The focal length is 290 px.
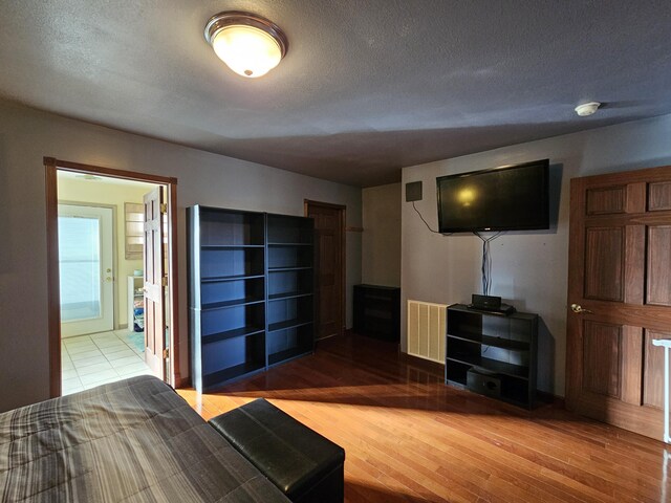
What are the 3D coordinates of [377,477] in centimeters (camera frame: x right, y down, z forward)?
(26, 140, 180)

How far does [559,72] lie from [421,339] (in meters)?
2.82

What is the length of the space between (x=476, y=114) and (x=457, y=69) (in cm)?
69

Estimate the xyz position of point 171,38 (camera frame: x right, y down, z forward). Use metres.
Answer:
(-0.78, -1.01, 1.38)

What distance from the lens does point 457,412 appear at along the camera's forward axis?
251cm

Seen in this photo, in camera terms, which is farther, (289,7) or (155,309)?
(155,309)

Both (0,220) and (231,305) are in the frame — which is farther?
(231,305)

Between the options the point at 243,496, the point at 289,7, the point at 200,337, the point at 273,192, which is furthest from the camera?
the point at 273,192

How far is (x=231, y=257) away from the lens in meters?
3.36

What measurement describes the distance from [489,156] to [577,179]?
0.82 meters

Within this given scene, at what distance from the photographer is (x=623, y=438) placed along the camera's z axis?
2156 millimetres

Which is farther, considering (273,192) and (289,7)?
(273,192)

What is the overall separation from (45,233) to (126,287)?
126 inches

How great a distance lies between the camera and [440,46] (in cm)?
143

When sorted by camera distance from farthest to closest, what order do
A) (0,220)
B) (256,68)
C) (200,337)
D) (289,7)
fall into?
(200,337) → (0,220) → (256,68) → (289,7)

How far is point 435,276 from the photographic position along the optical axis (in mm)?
3494

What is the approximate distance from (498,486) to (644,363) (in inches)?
61.2

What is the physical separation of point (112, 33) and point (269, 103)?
2.91 feet

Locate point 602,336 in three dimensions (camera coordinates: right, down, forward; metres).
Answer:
(2.18, 0.70, 2.36)

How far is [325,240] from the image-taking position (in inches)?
178

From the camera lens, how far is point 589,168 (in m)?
2.50

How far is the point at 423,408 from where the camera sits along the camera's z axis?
2570 millimetres

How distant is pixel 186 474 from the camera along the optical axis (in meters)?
1.04
